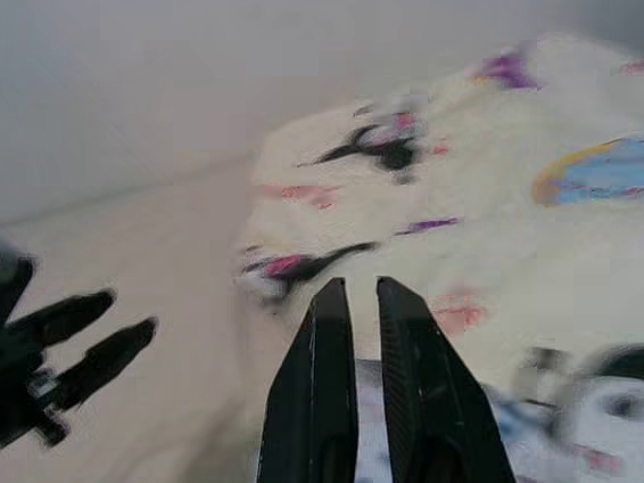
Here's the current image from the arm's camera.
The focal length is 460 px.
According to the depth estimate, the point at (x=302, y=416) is 68 mm from the camera.
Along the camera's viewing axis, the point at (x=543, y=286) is 372 mm out.
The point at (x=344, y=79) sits 894 mm from the camera.
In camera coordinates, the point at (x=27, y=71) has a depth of 908 mm.
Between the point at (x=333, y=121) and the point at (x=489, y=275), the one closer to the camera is the point at (x=489, y=275).
